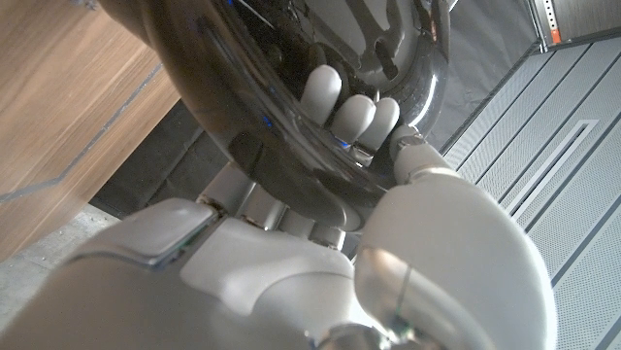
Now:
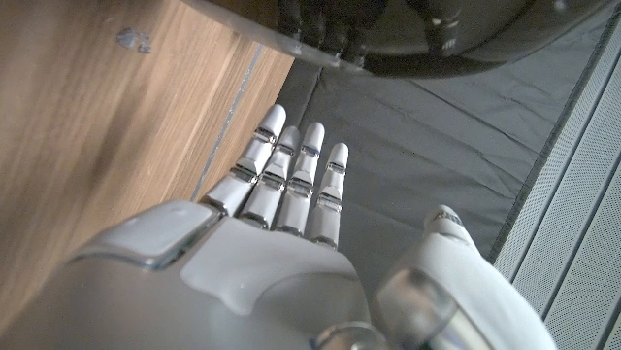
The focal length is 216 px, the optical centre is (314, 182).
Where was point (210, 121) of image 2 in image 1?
[142, 61]
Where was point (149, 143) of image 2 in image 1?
[76, 73]
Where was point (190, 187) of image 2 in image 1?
[108, 113]
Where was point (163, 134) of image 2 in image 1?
[91, 67]
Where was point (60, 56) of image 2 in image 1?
out of view
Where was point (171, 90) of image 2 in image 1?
[107, 35]
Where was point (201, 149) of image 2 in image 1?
[127, 83]
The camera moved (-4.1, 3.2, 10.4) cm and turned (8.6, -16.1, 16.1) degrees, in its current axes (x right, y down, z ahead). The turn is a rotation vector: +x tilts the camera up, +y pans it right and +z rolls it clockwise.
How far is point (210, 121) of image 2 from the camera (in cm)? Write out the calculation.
Same point in image 1: (142, 61)
Lens distortion: small, but non-square pixels can throw off triangulation
Depth ≈ 30.7 cm
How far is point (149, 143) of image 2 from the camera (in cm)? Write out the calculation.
Same point in image 1: (76, 73)
Lens distortion: small, but non-square pixels can throw off triangulation
Depth ≈ 21.1 cm
